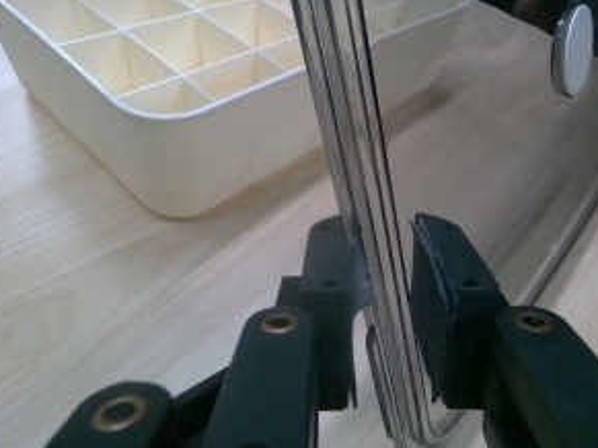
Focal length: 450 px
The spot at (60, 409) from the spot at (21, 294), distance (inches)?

Approx. 2.5 in.

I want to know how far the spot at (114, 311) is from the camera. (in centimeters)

Approx. 22.3 cm.

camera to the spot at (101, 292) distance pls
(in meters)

Approx. 0.229 m.

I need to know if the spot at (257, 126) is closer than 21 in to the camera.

Yes.

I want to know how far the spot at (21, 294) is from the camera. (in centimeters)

Approx. 22.4 cm.

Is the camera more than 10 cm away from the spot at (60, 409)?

Yes.

